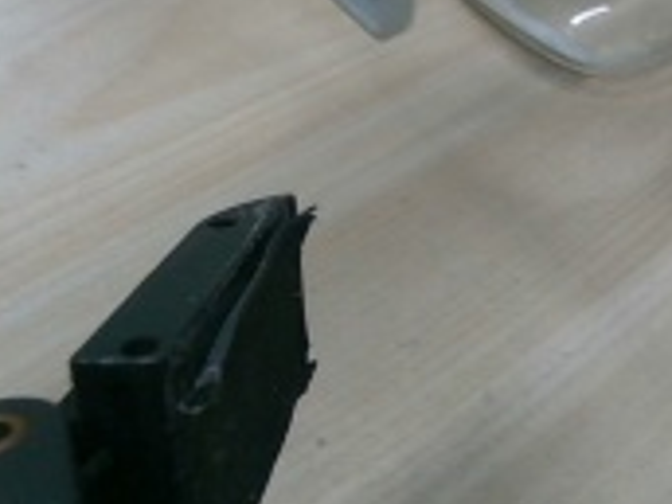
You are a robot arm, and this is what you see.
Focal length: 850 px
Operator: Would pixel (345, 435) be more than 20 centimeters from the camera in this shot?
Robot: no
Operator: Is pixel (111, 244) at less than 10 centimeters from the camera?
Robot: no
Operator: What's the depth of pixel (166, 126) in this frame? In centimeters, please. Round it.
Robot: 18 centimeters
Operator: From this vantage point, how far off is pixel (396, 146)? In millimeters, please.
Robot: 176 millimeters
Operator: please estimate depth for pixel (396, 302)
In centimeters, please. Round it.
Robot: 15 centimeters
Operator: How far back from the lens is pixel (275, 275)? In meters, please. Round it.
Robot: 0.09 meters
